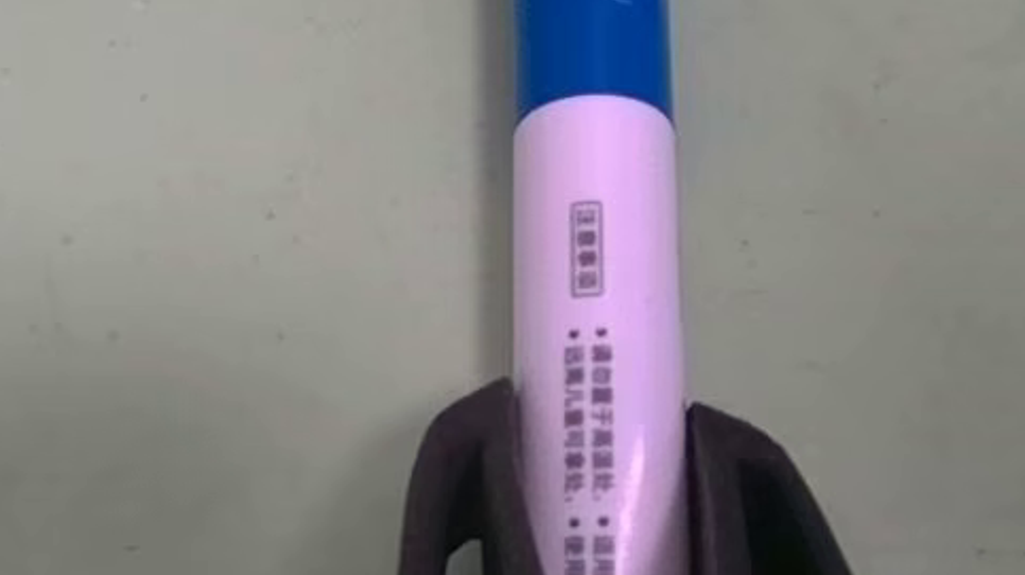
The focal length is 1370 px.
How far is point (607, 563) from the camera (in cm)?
10.9
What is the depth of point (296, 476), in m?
0.134
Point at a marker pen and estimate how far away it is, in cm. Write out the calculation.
Pixel: (595, 111)
Opposite edges: (523, 429), (682, 423)
Apparent size = sqrt((682 - 523)**2 + (429 - 423)**2) = 159 px
Actual size ~ 1.3 cm
Depth = focal length * actual size / apparent size = 1370 * 1.3 / 159 = 11.2 cm
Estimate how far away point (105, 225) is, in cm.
14.4
